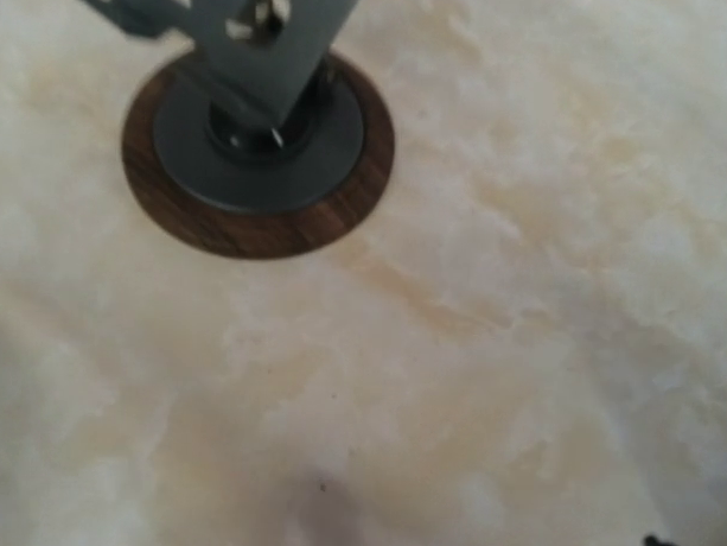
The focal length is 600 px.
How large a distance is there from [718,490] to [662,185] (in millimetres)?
118

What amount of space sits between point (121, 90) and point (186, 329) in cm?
9.6

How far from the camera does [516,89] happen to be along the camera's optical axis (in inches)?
9.25

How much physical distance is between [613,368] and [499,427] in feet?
0.152

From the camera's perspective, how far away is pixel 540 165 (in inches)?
8.66

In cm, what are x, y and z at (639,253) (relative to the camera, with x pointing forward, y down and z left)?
(21.1, -0.7, -10.1)

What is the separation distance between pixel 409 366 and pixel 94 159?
124 mm

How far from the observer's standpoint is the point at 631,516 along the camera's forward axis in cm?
17.0

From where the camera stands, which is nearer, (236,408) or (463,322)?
(236,408)

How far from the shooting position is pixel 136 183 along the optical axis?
0.621 ft

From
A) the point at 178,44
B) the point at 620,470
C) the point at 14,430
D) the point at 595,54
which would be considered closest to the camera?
the point at 14,430

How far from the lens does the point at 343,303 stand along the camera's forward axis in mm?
185

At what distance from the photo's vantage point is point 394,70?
0.229 m

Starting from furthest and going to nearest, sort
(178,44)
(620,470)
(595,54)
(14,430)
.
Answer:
(595,54) → (178,44) → (620,470) → (14,430)

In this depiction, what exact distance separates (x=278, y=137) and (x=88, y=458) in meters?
0.113

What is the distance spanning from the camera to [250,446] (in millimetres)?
162

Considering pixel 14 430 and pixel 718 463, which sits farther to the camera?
pixel 718 463

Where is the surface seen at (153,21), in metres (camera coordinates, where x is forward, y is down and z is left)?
(0.143, -0.064, 0.053)

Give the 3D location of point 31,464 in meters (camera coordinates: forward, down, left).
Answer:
(0.149, 0.053, 0.091)

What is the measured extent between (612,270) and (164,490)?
6.40 inches

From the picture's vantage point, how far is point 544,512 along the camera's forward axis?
0.167m

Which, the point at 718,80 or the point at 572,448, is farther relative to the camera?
the point at 718,80

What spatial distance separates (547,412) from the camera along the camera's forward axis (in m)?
0.180
